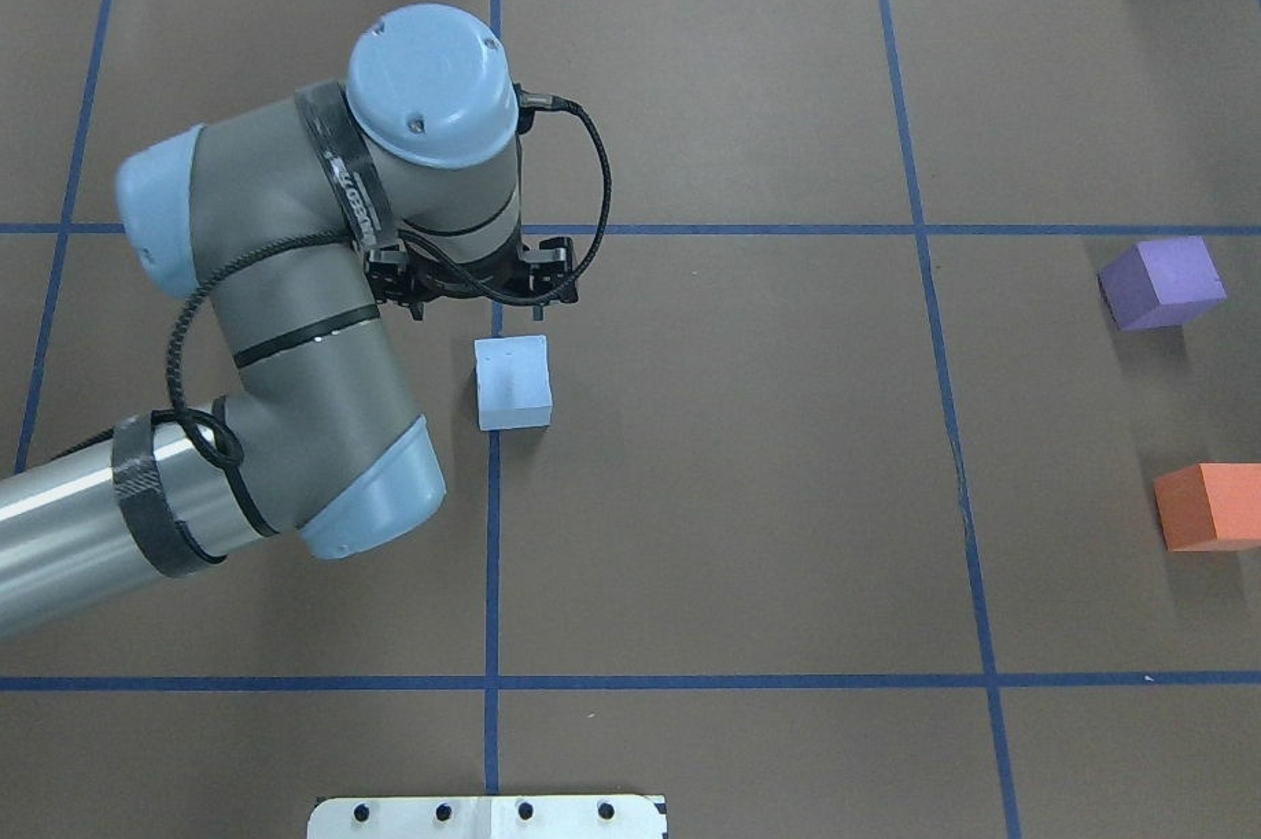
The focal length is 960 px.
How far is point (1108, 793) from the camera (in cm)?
73.5
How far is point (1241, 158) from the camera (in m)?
0.94
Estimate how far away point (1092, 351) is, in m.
0.86
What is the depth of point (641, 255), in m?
0.89
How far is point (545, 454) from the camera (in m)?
0.82
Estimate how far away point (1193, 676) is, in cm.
76.5
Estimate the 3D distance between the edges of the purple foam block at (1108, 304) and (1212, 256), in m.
0.09
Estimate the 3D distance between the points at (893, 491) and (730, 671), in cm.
21.0
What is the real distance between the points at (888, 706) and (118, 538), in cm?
60.3
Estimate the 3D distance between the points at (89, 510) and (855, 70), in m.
0.83
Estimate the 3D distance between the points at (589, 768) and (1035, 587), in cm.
39.6
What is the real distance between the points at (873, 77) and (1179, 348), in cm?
37.7
